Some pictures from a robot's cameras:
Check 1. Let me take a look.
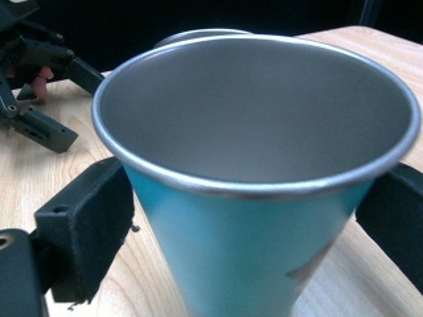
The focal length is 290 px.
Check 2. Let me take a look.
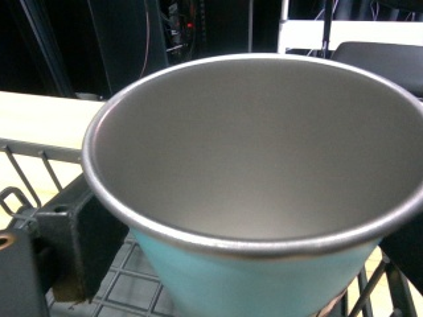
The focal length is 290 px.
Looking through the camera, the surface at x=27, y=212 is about 8.4 inches away.
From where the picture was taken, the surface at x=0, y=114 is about 16.5 inches away.
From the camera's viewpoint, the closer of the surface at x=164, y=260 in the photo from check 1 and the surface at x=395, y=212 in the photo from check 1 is the surface at x=395, y=212 in the photo from check 1.
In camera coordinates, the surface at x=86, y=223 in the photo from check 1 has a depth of 2.6 inches.
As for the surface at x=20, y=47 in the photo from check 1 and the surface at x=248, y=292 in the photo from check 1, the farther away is the surface at x=20, y=47 in the photo from check 1.
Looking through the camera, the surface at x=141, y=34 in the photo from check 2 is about 42.7 inches away.
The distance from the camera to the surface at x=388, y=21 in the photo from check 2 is 55.7 inches.
